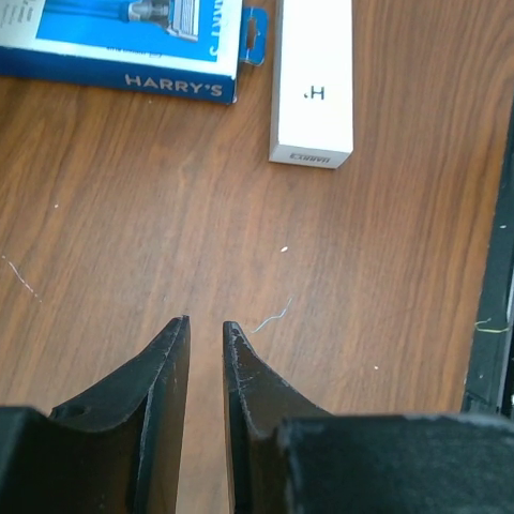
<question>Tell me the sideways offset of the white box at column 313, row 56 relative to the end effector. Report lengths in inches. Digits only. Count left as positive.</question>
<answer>-3.0</answer>
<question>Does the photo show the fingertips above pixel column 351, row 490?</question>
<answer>yes</answer>
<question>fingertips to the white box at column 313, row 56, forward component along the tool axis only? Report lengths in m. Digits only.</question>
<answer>0.251</answer>
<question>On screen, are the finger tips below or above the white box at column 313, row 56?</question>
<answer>below</answer>
